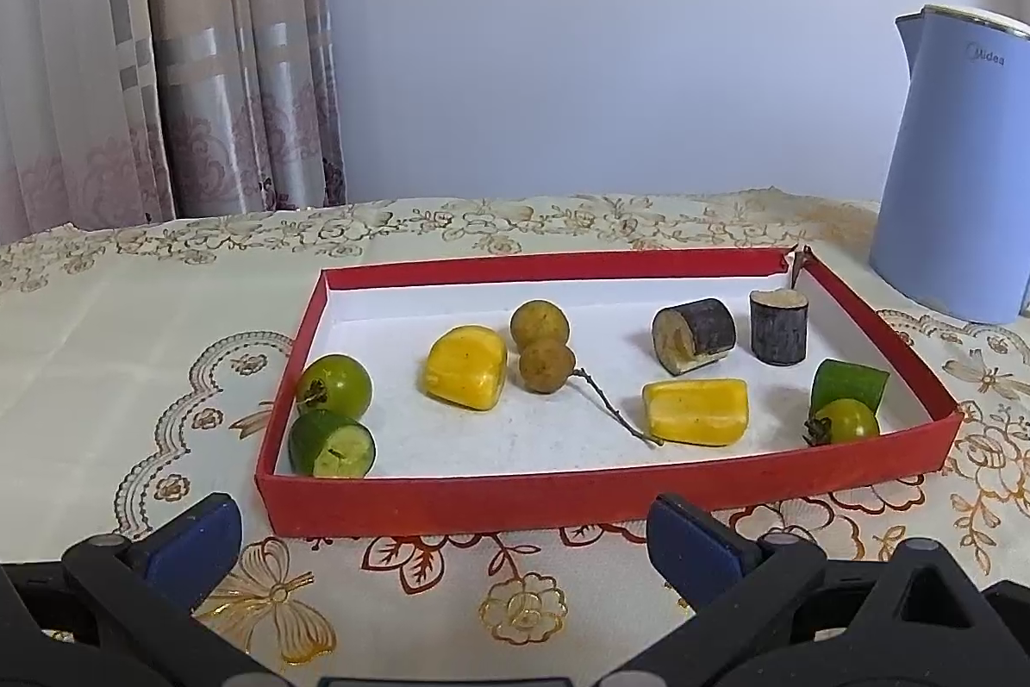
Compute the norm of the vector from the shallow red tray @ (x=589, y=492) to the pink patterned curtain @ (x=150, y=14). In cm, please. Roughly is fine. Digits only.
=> 85
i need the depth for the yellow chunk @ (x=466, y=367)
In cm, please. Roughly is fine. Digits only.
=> 31
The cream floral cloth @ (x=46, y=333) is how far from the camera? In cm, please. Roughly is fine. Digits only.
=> 40
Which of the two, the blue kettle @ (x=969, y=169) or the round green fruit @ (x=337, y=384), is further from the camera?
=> blue kettle
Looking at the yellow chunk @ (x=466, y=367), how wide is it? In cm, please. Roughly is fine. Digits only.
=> 4
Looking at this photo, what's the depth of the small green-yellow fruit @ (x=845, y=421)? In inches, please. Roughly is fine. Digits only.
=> 9
